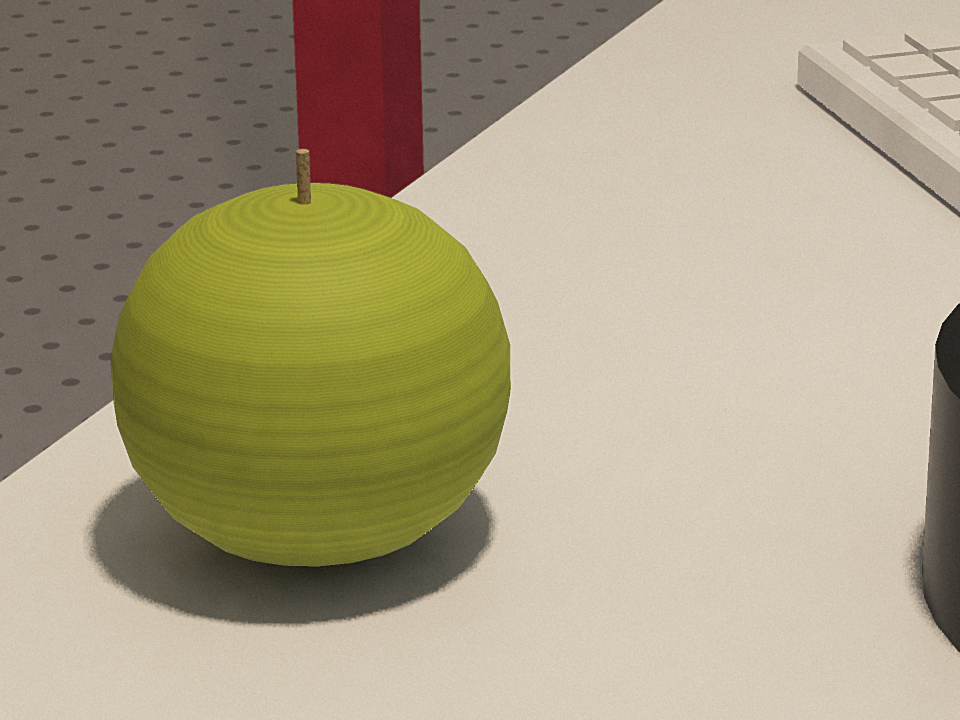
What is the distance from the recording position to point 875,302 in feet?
2.14

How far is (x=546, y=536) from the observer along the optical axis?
54.7 cm

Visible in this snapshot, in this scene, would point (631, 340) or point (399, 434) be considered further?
point (631, 340)

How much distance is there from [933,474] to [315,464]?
0.11 meters

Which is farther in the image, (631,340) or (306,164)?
(631,340)

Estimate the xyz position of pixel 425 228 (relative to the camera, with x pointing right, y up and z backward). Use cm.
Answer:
(-1.0, 2.5, -52.1)

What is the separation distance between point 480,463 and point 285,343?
0.162ft

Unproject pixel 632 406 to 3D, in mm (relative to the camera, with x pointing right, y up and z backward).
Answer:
(33, -10, -602)

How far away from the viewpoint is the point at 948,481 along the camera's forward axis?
1.637 feet

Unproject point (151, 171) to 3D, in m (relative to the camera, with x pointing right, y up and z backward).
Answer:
(-0.346, 0.198, -2.902)

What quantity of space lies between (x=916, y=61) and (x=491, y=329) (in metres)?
0.28

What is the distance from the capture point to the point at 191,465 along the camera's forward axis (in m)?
0.51

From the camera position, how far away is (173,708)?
0.49 meters

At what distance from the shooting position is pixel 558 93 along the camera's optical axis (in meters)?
0.80

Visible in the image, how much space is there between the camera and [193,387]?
50.1 centimetres

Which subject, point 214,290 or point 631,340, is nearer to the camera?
point 214,290

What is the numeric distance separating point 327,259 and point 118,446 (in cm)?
10.4

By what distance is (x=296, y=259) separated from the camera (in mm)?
503

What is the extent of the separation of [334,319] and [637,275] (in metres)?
0.18

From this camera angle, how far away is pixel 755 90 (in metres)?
0.80
